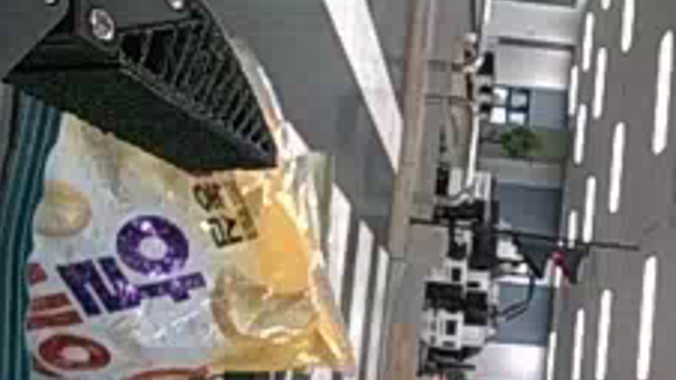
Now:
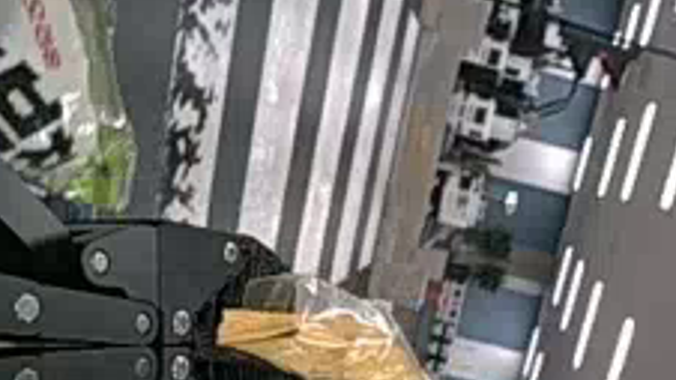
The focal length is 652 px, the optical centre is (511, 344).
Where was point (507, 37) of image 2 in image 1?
[464, 256]
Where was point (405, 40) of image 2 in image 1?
[378, 270]
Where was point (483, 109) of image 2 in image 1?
[452, 321]
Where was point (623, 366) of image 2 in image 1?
out of view
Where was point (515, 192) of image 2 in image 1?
out of view
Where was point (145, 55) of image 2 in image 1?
hidden
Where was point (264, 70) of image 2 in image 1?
hidden
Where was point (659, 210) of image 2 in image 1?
out of view
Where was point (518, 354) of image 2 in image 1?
out of view
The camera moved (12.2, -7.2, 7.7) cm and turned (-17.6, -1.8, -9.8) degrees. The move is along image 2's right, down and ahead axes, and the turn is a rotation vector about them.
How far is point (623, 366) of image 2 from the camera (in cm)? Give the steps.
In image 1: out of view, so can't triangulate
Depth ≈ 649.6 cm
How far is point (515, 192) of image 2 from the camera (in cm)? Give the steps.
In image 1: out of view, so can't triangulate
Depth ≈ 1218.2 cm
